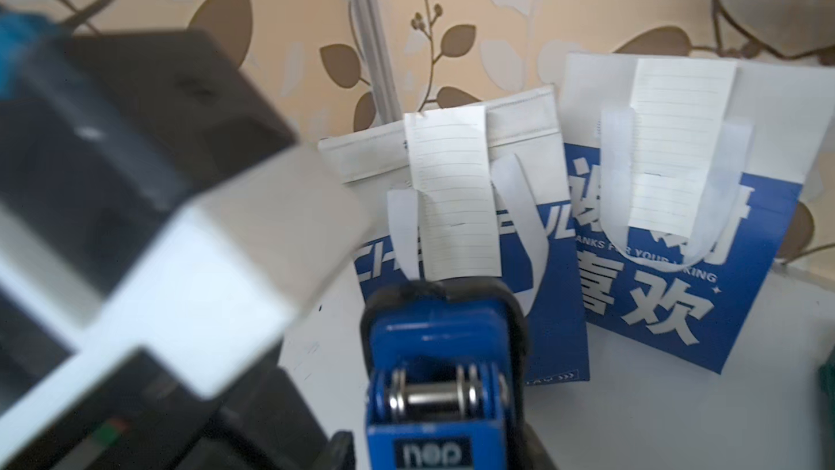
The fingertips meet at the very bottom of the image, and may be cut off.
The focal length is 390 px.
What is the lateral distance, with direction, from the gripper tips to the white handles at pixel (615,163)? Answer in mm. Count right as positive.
173

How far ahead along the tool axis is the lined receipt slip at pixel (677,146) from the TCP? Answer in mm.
272

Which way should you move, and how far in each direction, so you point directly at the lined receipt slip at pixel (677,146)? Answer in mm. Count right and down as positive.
(219, 0)

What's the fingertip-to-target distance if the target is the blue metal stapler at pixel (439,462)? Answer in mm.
27

